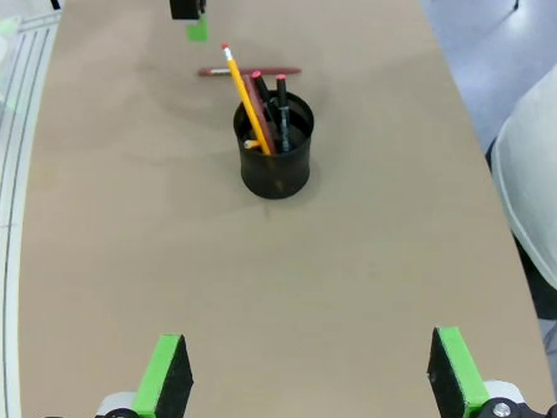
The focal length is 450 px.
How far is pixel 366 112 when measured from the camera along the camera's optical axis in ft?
1.898

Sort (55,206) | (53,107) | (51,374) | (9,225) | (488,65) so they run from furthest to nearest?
(488,65)
(9,225)
(53,107)
(55,206)
(51,374)

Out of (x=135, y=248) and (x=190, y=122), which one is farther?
(x=190, y=122)

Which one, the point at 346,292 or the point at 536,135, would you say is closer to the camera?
the point at 346,292

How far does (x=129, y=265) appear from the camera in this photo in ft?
1.623

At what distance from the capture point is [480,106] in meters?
1.790

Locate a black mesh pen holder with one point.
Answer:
(274, 147)

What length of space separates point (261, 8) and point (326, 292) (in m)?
0.453

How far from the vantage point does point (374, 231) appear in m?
0.509

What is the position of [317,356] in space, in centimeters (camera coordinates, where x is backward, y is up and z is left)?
(-45.1, -15.2, -4.0)

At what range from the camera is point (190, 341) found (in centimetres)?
45.9

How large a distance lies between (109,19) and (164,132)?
0.267 metres

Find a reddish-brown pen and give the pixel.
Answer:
(266, 71)

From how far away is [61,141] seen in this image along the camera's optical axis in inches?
22.29

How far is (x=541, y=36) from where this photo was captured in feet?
6.606

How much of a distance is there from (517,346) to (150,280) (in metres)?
0.418

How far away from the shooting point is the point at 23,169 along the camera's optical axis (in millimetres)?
703

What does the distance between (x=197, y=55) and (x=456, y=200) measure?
1.335 feet

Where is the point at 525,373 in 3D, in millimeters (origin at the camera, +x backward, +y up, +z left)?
(-432, -185, -273)
